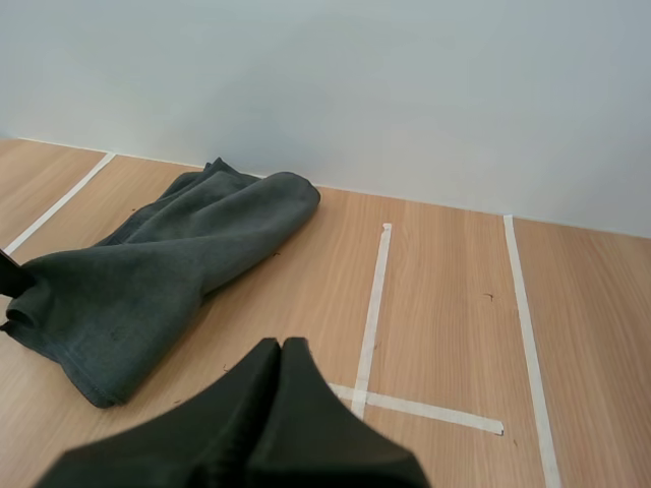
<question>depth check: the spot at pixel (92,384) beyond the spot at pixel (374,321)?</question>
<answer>Nope</answer>
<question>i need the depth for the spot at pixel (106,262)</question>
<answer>41 centimeters</answer>
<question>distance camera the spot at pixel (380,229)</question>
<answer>52 centimeters</answer>
